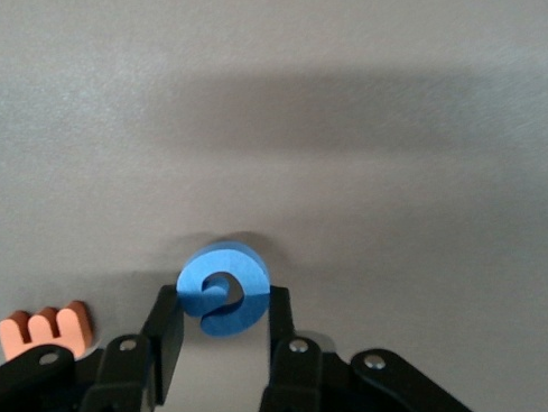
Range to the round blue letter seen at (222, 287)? I'd estimate 14.8 cm.
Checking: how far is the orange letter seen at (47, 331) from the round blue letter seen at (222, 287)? Around 7.3 cm, point to point.
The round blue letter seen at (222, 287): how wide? Roughly 3.0 cm.
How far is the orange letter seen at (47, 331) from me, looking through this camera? I'd estimate 16.4 cm.
